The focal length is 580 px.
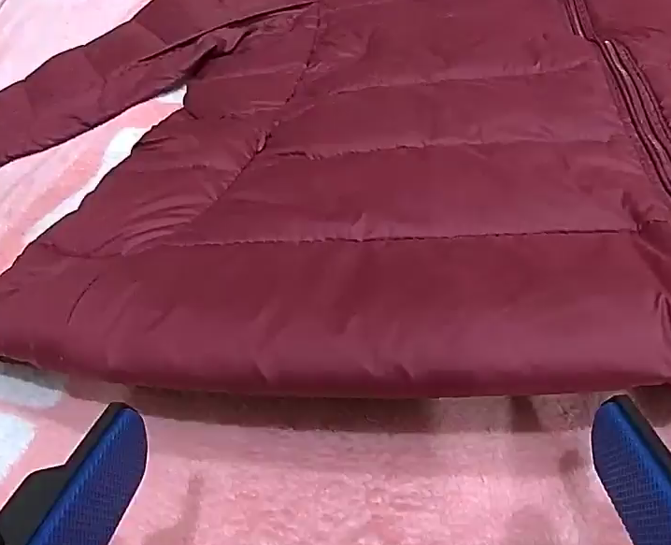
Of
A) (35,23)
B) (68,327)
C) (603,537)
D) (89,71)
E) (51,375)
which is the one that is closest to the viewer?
(603,537)

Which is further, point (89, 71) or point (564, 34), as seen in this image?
point (89, 71)

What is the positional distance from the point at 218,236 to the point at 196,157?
7.8 cm

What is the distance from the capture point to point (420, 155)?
21.2 cm

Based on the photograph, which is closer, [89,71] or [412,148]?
[412,148]

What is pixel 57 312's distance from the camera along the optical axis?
0.17 m

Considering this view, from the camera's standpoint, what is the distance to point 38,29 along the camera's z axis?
0.51 metres

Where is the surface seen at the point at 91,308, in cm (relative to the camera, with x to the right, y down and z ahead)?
(-7.7, 1.2, 17.1)

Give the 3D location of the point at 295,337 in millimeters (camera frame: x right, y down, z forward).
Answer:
(-10, 16, 141)

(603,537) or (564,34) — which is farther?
(564,34)

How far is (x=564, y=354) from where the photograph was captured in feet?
0.39

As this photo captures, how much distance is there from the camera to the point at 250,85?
0.33 m

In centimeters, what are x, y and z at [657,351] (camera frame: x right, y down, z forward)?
(7.2, 1.9, 11.5)

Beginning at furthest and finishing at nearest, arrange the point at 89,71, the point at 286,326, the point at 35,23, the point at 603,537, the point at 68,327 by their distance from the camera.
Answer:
the point at 35,23, the point at 89,71, the point at 68,327, the point at 286,326, the point at 603,537

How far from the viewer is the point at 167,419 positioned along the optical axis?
17.1 centimetres

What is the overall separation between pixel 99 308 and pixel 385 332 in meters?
0.09

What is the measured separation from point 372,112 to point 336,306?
0.13m

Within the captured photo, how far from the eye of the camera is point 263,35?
0.40 m

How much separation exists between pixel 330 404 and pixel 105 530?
0.08m

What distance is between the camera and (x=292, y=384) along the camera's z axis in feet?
0.45

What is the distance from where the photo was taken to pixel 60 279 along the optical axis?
0.638 ft

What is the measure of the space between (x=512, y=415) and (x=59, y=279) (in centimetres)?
16.0

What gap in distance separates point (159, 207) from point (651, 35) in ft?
0.92
